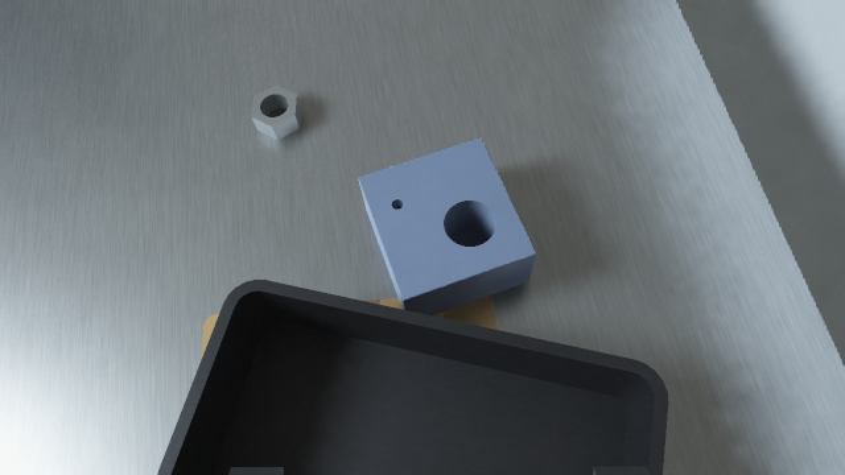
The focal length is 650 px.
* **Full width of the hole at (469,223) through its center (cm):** 3.8 cm
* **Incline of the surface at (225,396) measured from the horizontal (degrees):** 90 degrees
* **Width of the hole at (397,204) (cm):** 0.8 cm
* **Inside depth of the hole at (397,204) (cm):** 1.0 cm
